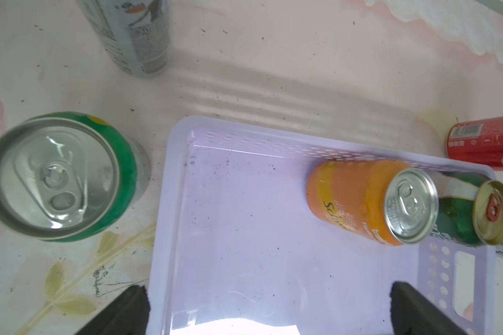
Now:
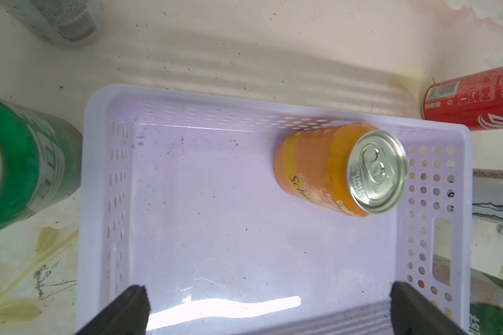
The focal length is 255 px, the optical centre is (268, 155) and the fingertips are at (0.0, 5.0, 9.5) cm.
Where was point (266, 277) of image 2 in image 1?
[293, 296]
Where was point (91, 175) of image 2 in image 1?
[168, 191]
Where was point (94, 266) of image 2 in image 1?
[164, 270]
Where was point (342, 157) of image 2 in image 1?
[380, 190]
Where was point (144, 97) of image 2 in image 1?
[215, 127]
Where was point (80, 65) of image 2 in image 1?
[149, 92]
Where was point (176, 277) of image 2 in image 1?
[213, 288]
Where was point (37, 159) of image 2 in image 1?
[135, 175]
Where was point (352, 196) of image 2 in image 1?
[388, 226]
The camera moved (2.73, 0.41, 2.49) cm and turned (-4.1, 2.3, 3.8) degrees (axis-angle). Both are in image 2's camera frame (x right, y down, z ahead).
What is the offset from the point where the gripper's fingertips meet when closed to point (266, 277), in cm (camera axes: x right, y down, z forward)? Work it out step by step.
Match in image 1: (293, 296)
Lens distortion: small
Corrected for the turn = (293, 296) rotated by (4.1, -2.3, -3.8) degrees = (290, 271)
Parallax in x = 290 - 266 = 24 px
Pixels from centre = 290 - 268 = 22 px
Depth = (focal length * move right - pixels from centre * move ahead) / parallax = (255 * 2.73 - 22 * 2.49) / 24 = (696.15 - 54.78) / 24 = 641.37 / 24 = 26.7 cm
Right of the camera ≈ -0.2 cm
Down from the camera ≈ 12.0 cm
Offset = (right, down, depth) - fingertips = (-0.2, 12.0, 26.7) - (0.0, 5.0, 9.5) = (-0.2, 7.0, 17.2) cm
Would closing now pinch that exact spot? no
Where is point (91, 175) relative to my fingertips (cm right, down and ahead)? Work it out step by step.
Match in image 1: (168, 191)
Lens distortion: small
Corrected for the turn = (168, 191) rotated by (4.1, -2.3, -3.8) degrees = (159, 180)
Parallax in x = 159 - 91 = 68 px
Pixels from centre = 159 - 268 = -109 px
Depth = (focal length * move right - pixels from centre * move ahead) / parallax = (255 * 2.73 - (-109) * 2.49) / 68 = (696.15 - (-271.41)) / 68 = 967.56 / 68 = 14.2 cm
Right of the camera = (x - centre x) * depth / focal length = (91 - 268) * 14.2 / 255 = -9.9 cm
Down from the camera = (y - centre y) * depth / focal length = (175 - 155) * 14.2 / 255 = 1.1 cm
Offset = (right, down, depth) - fingertips = (-9.9, 1.1, 14.2) - (0.0, 5.0, 9.5) = (-9.9, -3.9, 4.7) cm
Would closing now pinch that exact spot? no
